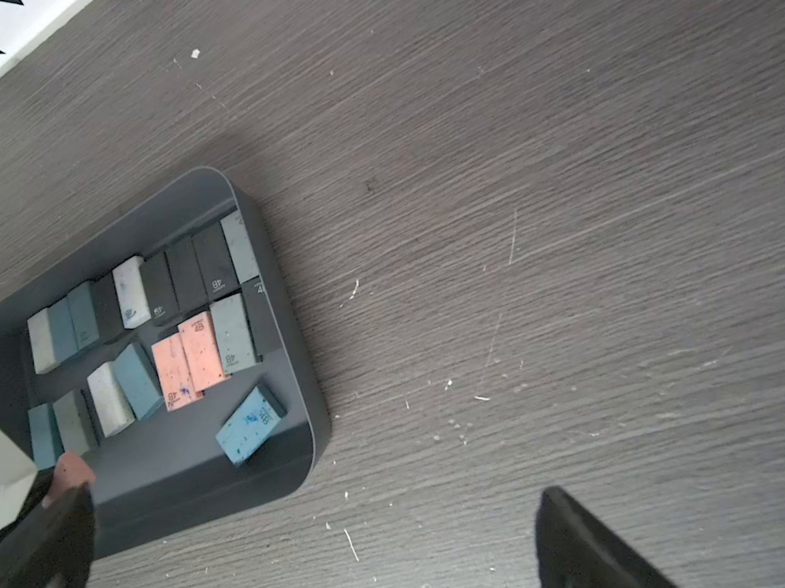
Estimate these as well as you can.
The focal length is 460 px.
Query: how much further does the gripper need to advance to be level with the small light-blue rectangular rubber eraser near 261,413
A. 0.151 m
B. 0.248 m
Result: A. 0.151 m
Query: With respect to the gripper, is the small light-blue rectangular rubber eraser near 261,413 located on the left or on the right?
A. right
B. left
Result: B. left
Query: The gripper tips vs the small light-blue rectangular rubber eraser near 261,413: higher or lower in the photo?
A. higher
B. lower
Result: B. lower
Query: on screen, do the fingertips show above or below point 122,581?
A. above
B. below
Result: A. above
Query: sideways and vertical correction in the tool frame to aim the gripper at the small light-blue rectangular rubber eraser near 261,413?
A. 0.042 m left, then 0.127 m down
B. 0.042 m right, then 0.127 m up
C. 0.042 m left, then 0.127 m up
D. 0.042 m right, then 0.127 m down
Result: A. 0.042 m left, then 0.127 m down
